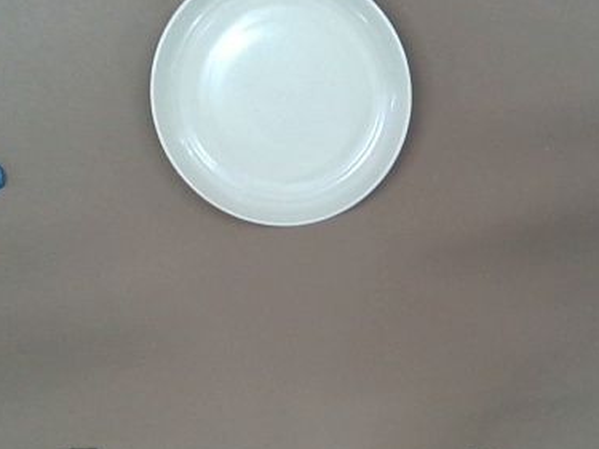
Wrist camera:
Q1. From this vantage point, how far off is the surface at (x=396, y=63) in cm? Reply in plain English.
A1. Around 46.5 cm.

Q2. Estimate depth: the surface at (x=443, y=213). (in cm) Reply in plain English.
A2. Approximately 51.8 cm.

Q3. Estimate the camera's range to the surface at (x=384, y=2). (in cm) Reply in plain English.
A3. Looks like 47.1 cm.

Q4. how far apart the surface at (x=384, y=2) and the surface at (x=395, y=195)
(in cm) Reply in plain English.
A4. Just about 15.2 cm.

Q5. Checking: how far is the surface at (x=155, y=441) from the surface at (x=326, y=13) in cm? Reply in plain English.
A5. Roughly 42.3 cm.

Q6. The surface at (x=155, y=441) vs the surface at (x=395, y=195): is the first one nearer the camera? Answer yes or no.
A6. No.

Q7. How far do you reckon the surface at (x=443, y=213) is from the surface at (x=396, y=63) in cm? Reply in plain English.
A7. Estimated: 13.3 cm.

